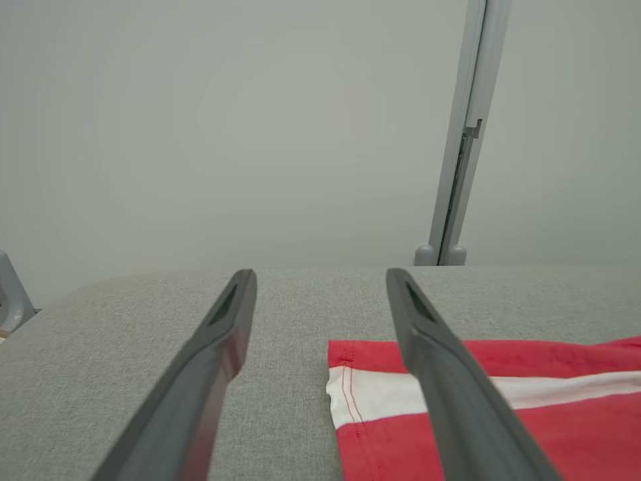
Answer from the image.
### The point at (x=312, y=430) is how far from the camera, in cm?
Approx. 20.1 cm.

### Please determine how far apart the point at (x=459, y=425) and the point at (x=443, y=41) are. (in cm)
Approx. 66.7 cm.

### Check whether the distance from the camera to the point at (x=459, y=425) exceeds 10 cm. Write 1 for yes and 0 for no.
0

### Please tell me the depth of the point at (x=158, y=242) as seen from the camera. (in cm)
Approx. 72.6 cm.

